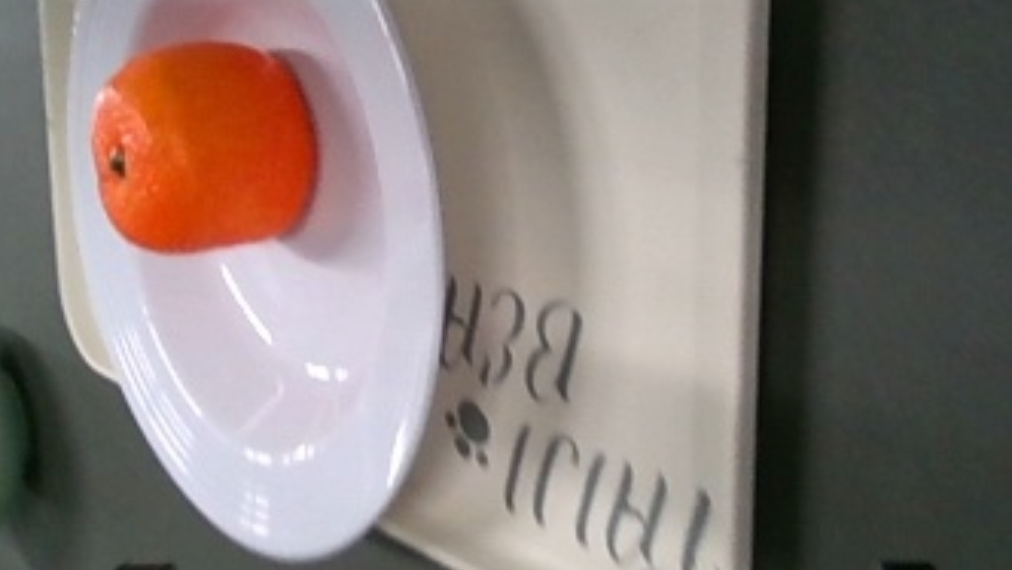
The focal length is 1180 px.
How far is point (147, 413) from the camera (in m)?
0.438
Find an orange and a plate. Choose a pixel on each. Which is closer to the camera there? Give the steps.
Orange: pixel (202, 129), depth ≈ 34.8 cm
Plate: pixel (278, 364), depth ≈ 41.7 cm
Comparison: 34.8 < 41.7
Closer to the camera: orange
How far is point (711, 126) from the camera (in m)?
0.272
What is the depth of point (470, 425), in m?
0.351
